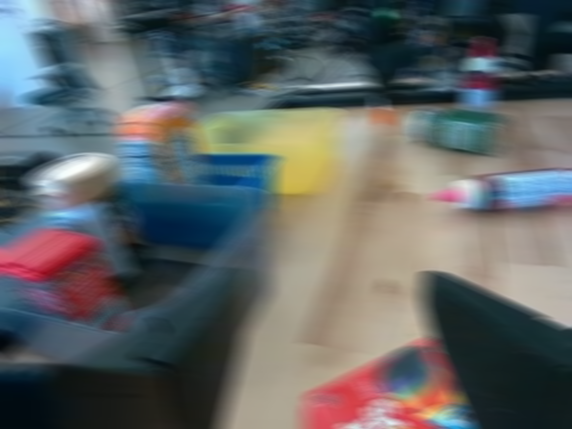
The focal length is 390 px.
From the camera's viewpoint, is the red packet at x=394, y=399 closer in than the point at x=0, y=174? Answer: Yes.
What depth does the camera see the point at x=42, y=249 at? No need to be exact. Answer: 274 mm.
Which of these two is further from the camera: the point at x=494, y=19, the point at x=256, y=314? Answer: The point at x=494, y=19.
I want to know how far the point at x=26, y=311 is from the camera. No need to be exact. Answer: 307 mm.
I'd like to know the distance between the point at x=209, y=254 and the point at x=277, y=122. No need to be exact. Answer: 215 mm.
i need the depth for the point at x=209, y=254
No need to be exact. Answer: 390 mm.
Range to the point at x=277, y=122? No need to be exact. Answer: 515 mm.
